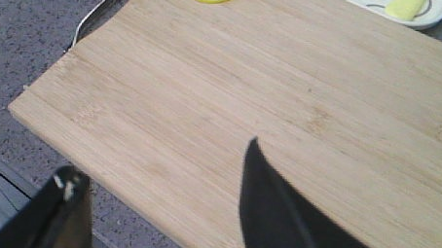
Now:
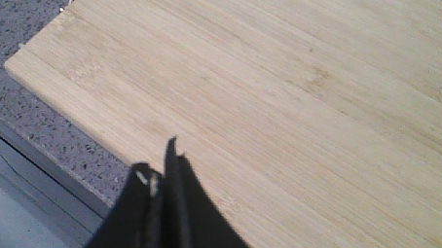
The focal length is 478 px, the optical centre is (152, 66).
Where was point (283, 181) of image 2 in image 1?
hidden
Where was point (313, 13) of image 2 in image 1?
[311, 53]
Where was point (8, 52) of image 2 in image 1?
[12, 93]
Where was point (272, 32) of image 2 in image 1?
[271, 72]
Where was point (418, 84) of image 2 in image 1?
[416, 123]
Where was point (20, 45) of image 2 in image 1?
[25, 87]
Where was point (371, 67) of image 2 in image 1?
[370, 107]
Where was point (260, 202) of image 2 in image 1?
hidden
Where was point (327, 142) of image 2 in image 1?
[329, 183]
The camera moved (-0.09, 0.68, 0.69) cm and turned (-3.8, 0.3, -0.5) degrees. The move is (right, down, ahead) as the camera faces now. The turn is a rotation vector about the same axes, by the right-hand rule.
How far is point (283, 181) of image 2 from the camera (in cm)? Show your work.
In image 1: hidden, so can't triangulate
Depth by eye ≈ 29.1 cm
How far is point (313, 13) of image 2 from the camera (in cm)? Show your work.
In image 1: (311, 53)
Lens distortion: small
Without the rotation = (311, 53) rotated by (3.8, -0.3, 0.5) degrees = (309, 23)
Shift in y = 23 − 13 = 10 px
Pixels from centre = 23 − 66 = -43 px
Depth = (focal length × move down − pixels from centre × move ahead) / shift = (478 × 0.68 − (-43) × 0.69) / 10 = (325.04 − (-29.67)) / 10 = 354.71 / 10 = 35.5 cm
